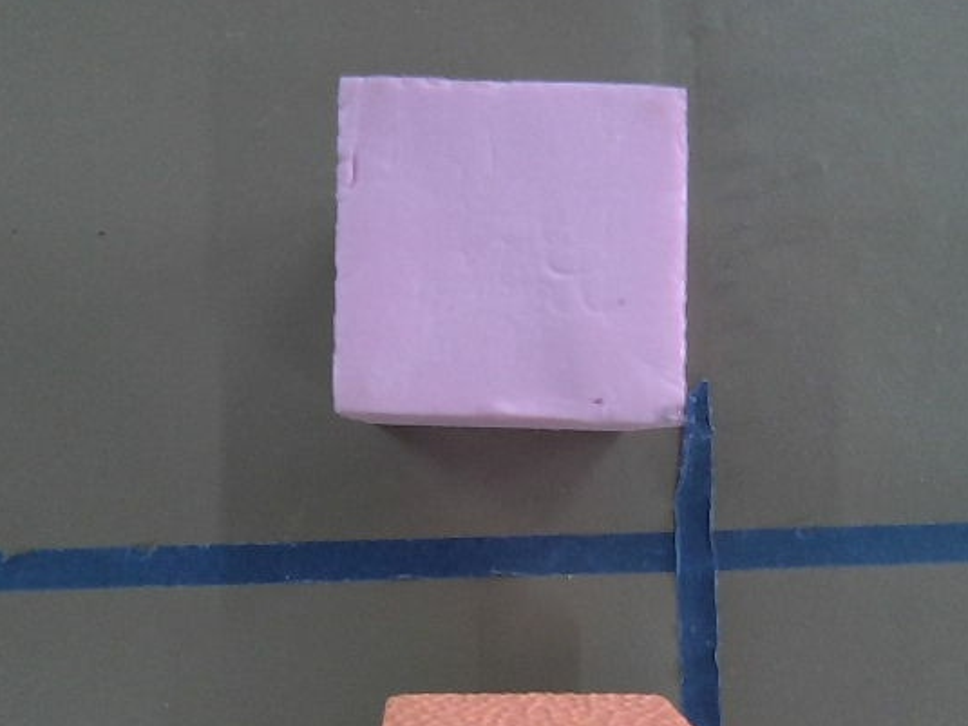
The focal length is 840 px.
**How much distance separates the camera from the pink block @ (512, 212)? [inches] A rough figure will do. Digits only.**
6

